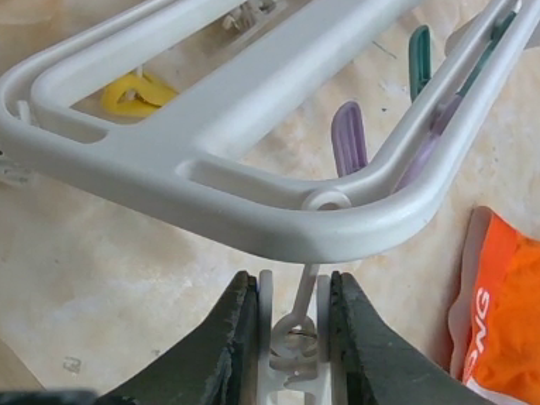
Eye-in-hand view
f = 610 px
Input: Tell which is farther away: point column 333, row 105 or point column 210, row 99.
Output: point column 333, row 105
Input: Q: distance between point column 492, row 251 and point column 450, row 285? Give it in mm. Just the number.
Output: 38
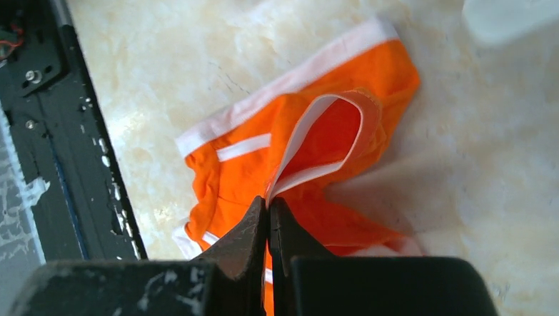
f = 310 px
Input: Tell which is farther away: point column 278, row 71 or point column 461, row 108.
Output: point column 278, row 71
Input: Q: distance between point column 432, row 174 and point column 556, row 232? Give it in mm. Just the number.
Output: 78
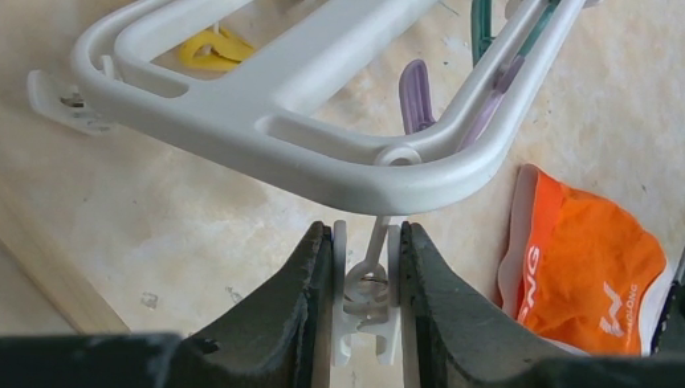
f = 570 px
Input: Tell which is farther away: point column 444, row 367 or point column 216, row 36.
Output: point column 216, row 36
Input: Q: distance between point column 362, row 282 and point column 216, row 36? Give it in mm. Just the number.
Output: 154
